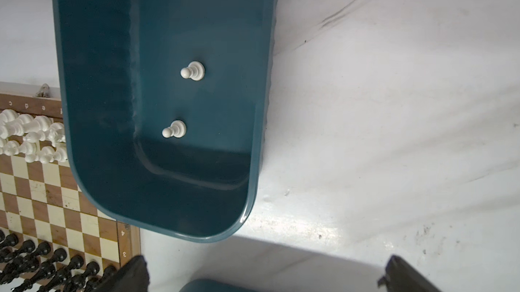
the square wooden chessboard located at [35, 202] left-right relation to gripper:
left
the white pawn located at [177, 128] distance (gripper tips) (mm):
170
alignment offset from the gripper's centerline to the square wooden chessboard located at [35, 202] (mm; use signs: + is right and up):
(-281, -122)
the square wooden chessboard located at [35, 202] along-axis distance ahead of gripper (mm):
173
